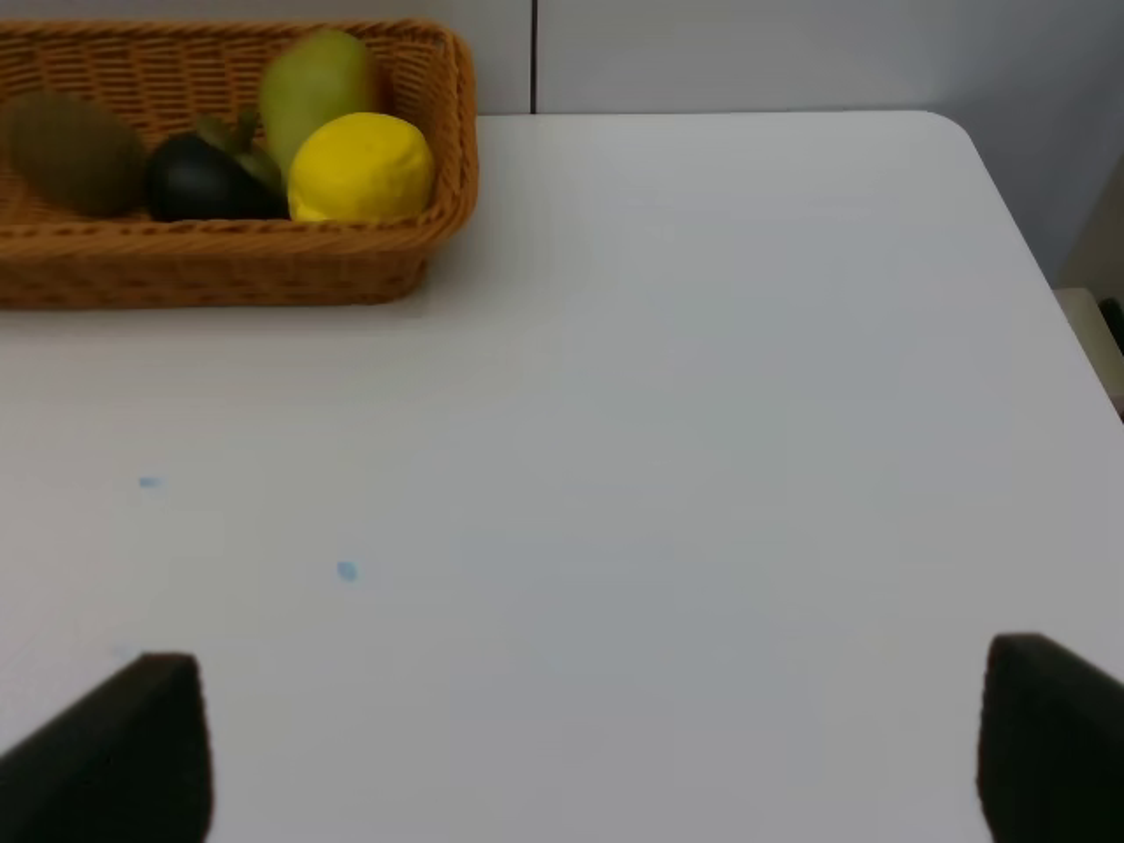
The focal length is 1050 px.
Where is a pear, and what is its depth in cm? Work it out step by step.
Position in the image: (318, 83)
Edges: (266, 129), (367, 53)
Apparent size = √((367 − 266)² + (129 − 53)²) = 126 px
Actual size ≈ 6.6 cm
Depth = focal length × actual size ÷ apparent size = 1050 × 6.6 ÷ 126 = 55.0 cm
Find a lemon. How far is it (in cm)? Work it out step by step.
Position in the image: (364, 165)
Edges: (292, 166), (432, 166)
Apparent size = 432 − 292 = 140 px
Actual size ≈ 6.7 cm
Depth = focal length × actual size ÷ apparent size = 1050 × 6.7 ÷ 140 = 50.2 cm
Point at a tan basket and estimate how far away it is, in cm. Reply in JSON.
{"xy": [162, 74], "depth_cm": 60.9}
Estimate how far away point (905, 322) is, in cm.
54.9
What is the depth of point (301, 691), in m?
0.397
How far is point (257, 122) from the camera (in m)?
0.573
